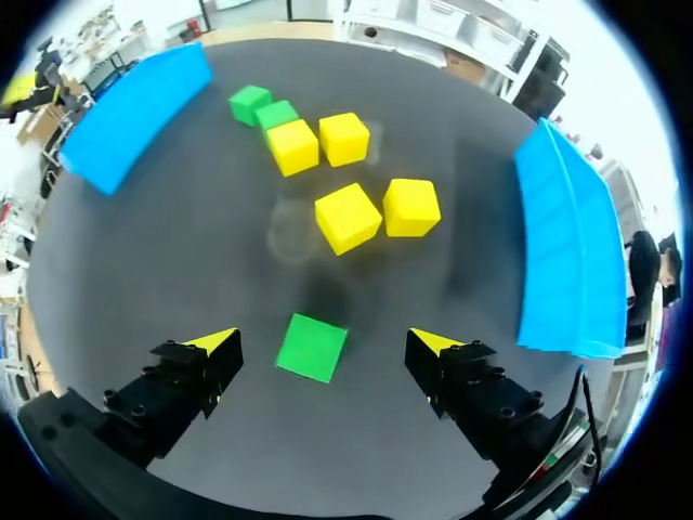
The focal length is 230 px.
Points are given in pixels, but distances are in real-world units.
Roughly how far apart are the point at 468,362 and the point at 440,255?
102mm

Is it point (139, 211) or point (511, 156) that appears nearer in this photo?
point (139, 211)

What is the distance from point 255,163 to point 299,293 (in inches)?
4.50

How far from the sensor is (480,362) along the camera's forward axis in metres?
0.062

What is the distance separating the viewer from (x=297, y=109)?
0.642 feet

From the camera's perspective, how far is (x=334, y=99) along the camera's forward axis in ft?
0.662

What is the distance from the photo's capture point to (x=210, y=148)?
181mm

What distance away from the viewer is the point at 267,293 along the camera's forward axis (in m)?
0.143

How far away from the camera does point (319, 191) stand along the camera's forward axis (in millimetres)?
166

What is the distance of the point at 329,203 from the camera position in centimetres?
12.9

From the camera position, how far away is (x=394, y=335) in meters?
0.137

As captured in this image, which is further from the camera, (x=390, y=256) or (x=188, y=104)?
(x=188, y=104)

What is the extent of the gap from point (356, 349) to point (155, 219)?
0.197 m

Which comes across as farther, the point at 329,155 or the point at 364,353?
the point at 329,155

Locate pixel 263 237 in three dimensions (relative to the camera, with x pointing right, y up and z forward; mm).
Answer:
(-48, 11, 155)

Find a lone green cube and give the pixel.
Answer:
(312,347)

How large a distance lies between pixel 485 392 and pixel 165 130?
35.0 centimetres

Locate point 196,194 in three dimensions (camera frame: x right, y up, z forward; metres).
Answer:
(-0.116, 0.050, 0.165)
